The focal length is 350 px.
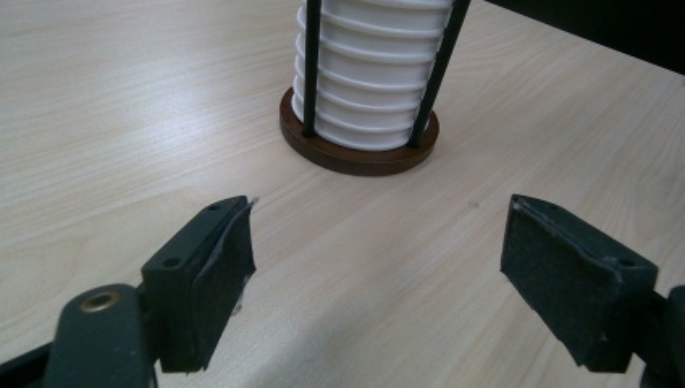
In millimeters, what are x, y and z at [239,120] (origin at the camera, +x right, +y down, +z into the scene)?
(-68, -49, 233)

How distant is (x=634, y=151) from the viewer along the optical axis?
26.9 cm

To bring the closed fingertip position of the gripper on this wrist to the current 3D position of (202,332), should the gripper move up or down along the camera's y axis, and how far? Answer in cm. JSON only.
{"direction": "down", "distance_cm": 1.9}

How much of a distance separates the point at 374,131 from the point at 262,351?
12.3 centimetres

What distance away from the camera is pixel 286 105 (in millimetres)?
228

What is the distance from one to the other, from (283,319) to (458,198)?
4.80 inches

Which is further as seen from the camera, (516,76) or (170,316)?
(516,76)

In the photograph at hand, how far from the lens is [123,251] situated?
0.511ft

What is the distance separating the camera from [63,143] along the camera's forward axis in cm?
19.8

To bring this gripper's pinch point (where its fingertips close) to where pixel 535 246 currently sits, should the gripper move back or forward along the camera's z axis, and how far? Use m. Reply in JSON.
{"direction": "back", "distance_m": 0.030}

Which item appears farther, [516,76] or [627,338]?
[516,76]

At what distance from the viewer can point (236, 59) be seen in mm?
291

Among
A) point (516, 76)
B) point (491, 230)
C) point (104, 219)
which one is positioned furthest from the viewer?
point (516, 76)

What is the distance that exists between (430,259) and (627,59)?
42.5cm

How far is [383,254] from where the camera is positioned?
0.173 m

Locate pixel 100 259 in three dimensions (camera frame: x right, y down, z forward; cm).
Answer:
(-10.5, 2.8, 15.1)

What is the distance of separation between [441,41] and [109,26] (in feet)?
0.964

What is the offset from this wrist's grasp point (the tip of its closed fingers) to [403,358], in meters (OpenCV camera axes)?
(0.014, 0.058, 0.025)

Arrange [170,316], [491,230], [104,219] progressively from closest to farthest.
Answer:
[170,316] < [104,219] < [491,230]

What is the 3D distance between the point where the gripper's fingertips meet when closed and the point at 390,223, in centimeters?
7.5

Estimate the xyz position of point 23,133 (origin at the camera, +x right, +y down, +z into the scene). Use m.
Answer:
(-0.182, -0.035, 0.199)

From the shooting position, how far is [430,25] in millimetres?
160

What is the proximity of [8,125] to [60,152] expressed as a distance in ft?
0.138

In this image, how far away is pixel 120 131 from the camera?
21.1cm

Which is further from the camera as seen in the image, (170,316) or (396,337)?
(396,337)

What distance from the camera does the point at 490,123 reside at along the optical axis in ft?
0.885

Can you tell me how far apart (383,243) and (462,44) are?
29.3 centimetres
